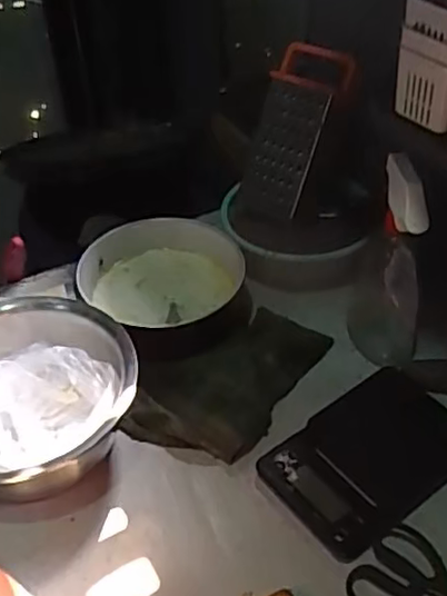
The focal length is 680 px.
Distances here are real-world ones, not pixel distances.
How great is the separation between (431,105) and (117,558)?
0.512m

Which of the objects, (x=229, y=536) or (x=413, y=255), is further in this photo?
(x=413, y=255)

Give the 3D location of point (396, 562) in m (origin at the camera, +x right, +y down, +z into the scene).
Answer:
(0.154, 0.235, 0.592)

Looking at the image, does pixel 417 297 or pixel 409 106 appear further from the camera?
pixel 417 297

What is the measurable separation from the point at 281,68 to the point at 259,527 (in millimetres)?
550

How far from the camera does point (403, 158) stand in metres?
0.677

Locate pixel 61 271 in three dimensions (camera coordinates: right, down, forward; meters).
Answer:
(-0.213, -0.034, 0.905)

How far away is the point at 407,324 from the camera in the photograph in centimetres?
76.3

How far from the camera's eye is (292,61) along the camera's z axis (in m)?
0.847

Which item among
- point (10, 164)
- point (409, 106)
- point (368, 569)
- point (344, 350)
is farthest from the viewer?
point (10, 164)

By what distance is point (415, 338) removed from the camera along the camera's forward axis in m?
0.764

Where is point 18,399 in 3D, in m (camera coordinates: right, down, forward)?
(-0.202, 0.101, 0.676)

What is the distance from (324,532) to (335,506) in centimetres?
2.6

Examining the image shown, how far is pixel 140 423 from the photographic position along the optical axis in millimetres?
708

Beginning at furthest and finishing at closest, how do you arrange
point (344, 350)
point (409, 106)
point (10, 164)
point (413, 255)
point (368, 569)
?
point (10, 164) > point (344, 350) > point (413, 255) > point (409, 106) > point (368, 569)

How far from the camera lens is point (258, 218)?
0.897 metres

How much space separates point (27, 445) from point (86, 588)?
15.0 centimetres

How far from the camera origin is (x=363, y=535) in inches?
23.88

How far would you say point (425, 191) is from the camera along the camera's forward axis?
2.185ft

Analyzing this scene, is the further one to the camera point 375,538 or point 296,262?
point 296,262

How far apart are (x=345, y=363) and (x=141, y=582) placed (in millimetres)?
328

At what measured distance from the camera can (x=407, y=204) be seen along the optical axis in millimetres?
652

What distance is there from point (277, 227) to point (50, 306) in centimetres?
31.3
